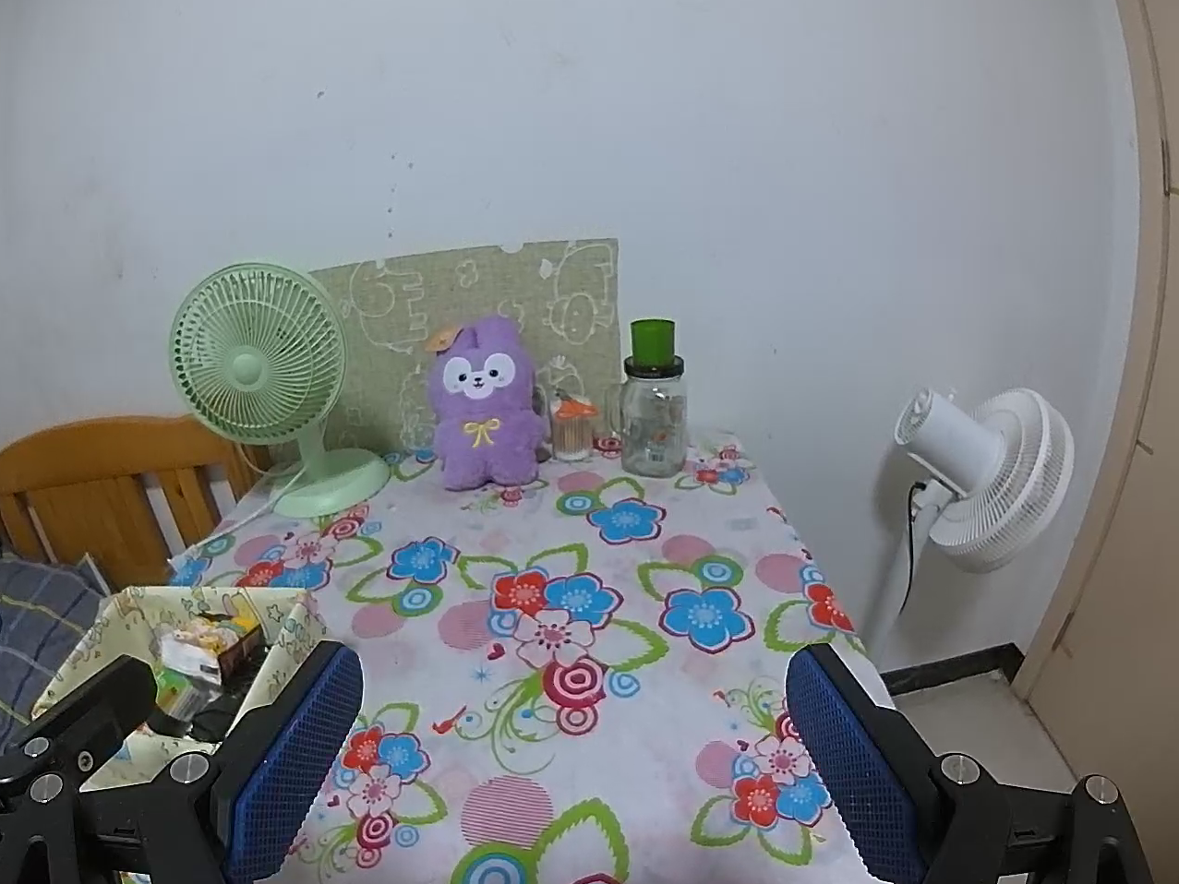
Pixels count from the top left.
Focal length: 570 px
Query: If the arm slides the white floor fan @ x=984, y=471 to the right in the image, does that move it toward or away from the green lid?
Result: Away from
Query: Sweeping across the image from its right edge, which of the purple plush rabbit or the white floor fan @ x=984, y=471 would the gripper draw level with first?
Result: The white floor fan
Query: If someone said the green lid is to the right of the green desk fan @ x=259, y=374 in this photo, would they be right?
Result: Yes
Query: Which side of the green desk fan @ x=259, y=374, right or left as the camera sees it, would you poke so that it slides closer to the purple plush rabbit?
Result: Left
